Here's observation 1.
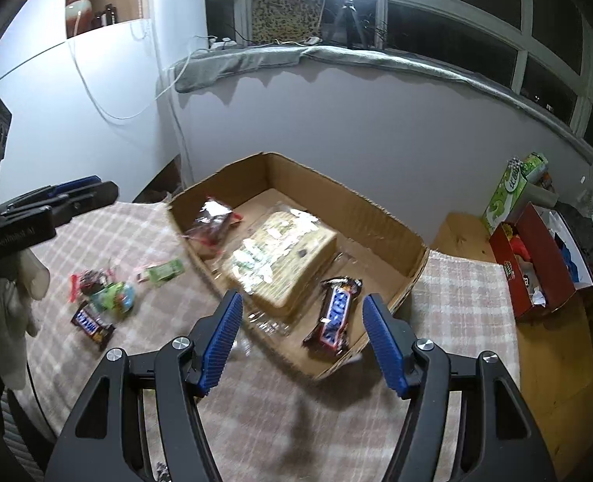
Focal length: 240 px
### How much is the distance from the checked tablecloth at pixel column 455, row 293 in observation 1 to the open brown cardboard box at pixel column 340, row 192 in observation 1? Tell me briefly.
They're about 185 millimeters apart.

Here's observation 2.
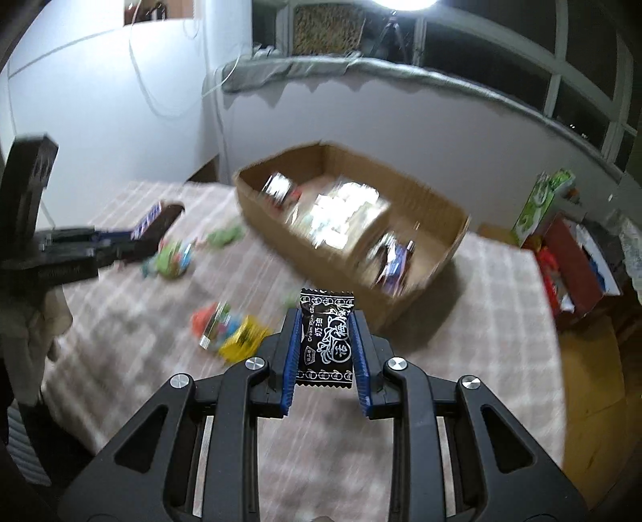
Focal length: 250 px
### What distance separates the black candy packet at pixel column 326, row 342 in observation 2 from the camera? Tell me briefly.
Roughly 103 millimeters from the viewpoint.

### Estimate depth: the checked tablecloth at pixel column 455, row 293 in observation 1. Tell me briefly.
Maybe 235 millimeters.

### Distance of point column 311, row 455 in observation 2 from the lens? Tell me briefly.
About 138 millimeters.

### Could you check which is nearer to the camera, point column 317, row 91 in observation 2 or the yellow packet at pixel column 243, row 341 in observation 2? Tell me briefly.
Going with the yellow packet at pixel column 243, row 341 in observation 2.

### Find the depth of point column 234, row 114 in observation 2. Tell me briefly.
The camera is 683 millimeters from point column 234, row 114 in observation 2.

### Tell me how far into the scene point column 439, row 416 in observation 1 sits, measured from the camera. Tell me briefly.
Approximately 41 millimeters.

